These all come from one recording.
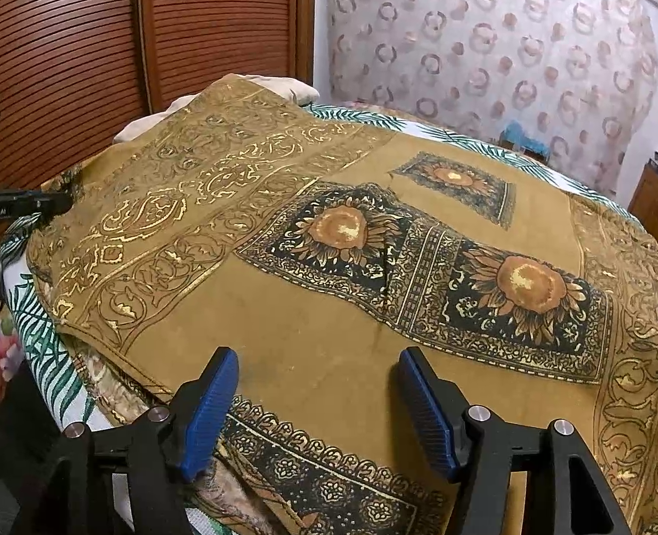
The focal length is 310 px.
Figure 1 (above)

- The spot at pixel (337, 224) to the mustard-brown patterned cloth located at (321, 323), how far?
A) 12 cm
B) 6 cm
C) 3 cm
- B) 6 cm
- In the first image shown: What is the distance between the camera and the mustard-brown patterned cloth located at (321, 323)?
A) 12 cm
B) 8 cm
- A) 12 cm
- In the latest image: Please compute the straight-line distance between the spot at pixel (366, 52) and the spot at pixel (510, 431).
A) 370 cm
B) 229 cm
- B) 229 cm
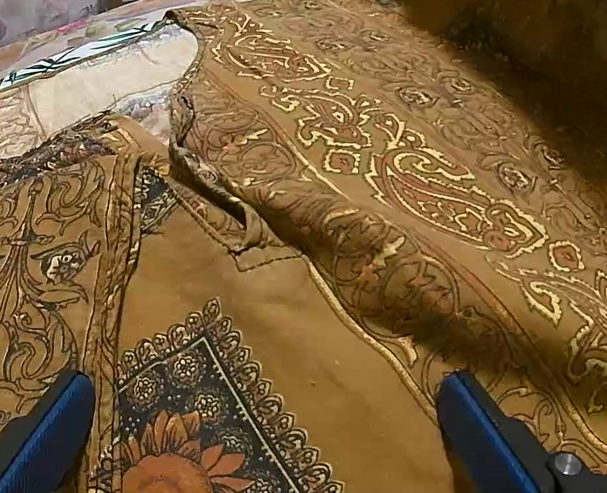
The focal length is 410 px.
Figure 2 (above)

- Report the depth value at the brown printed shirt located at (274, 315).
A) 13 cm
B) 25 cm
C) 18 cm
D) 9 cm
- A) 13 cm
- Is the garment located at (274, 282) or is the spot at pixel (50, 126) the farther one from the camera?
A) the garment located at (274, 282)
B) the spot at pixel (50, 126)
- B) the spot at pixel (50, 126)
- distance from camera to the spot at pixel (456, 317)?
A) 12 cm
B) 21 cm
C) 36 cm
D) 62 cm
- A) 12 cm
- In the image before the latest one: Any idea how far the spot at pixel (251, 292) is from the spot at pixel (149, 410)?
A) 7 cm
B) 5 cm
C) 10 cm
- A) 7 cm
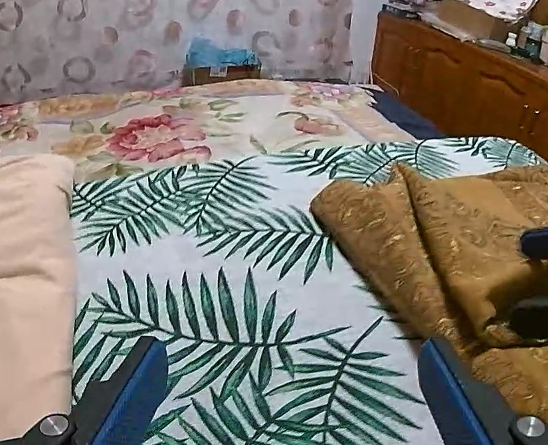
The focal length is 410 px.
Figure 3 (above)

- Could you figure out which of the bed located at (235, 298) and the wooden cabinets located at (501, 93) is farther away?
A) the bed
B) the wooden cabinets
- B) the wooden cabinets
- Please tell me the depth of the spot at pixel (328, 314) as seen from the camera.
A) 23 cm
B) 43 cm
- A) 23 cm
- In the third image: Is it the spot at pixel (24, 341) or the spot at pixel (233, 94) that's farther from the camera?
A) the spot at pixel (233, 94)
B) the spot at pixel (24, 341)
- A) the spot at pixel (233, 94)
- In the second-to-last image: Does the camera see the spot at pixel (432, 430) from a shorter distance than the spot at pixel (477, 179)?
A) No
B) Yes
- B) Yes
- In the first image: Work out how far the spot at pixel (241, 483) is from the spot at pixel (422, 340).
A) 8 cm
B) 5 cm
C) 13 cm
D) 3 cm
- A) 8 cm
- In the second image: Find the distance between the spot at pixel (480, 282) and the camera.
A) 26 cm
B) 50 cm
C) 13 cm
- C) 13 cm
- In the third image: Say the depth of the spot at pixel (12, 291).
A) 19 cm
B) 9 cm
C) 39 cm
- A) 19 cm
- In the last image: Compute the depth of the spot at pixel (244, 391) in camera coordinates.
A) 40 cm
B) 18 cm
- B) 18 cm
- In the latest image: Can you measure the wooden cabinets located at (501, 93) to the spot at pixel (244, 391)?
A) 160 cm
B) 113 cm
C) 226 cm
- A) 160 cm
